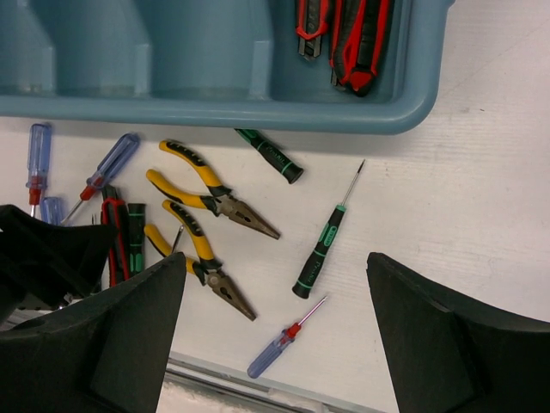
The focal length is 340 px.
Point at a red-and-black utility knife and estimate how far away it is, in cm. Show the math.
Position in the image: (362, 25)
Endpoints: (331, 43), (385, 49)
Apparent size = √((385 - 331)² + (49 - 43)²) = 54 px
Actual size ≈ 4.6 cm
Distance from the camera = focal length · actual size / apparent size = 340 · 4.6 / 54 = 29.0 cm
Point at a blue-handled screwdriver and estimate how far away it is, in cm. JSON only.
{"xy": [278, 346], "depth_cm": 35.0}
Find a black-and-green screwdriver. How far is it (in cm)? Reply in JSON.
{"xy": [302, 287], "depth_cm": 33.0}
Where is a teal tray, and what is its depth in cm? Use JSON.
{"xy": [170, 62], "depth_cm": 33.7}
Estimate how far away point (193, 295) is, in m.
0.39
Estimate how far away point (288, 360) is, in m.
0.36
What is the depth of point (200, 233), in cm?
36.7
